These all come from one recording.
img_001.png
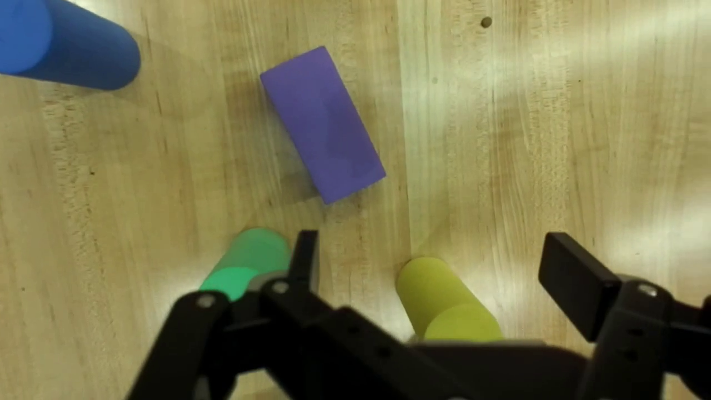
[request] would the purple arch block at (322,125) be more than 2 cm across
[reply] Yes.
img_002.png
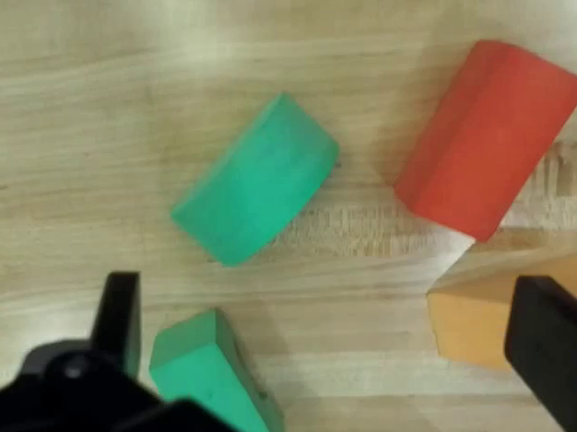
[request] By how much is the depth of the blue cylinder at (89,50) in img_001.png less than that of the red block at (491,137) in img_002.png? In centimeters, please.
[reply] 8.0 cm.
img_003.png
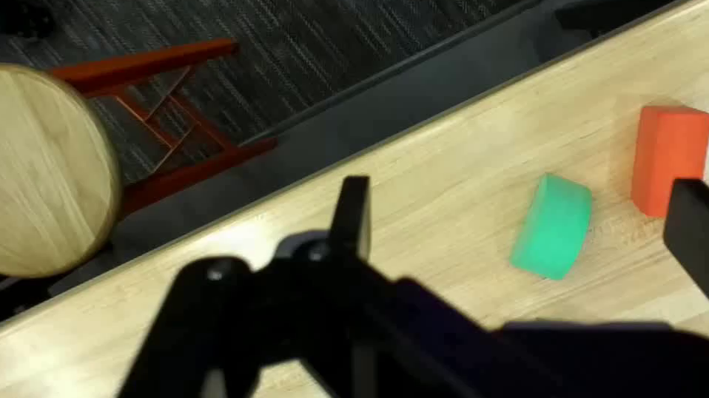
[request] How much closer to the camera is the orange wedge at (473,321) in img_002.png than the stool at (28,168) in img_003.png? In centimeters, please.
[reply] 48.0 cm.
